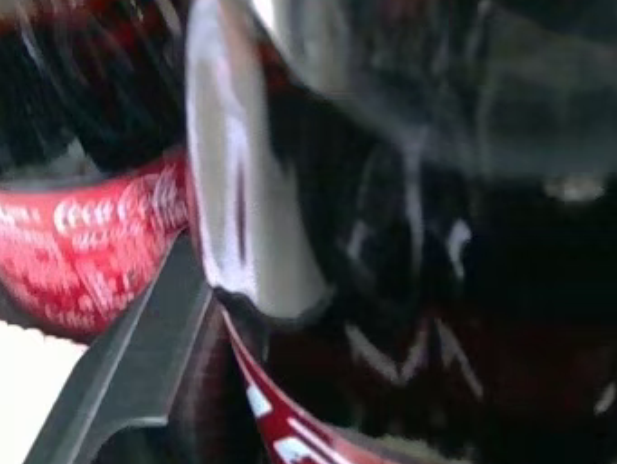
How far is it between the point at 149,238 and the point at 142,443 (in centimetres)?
4.0

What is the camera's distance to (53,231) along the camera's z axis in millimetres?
96

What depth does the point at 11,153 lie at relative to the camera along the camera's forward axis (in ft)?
0.30

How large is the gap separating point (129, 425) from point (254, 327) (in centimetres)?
1.2

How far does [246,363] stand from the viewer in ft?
0.21

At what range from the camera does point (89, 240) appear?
0.317 ft

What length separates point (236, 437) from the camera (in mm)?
70

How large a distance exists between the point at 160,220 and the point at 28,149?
0.02 metres

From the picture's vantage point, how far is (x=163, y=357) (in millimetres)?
64

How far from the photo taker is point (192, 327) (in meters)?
0.07

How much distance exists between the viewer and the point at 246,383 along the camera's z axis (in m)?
0.07

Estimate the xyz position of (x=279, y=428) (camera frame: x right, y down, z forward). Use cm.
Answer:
(-0.2, 1.7, 6.4)

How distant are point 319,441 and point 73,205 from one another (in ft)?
0.16

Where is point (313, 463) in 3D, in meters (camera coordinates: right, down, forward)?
(0.001, 0.019, 0.062)

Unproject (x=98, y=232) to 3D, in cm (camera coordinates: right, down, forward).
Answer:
(-2.7, 0.0, 9.6)

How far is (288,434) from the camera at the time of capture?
63 millimetres
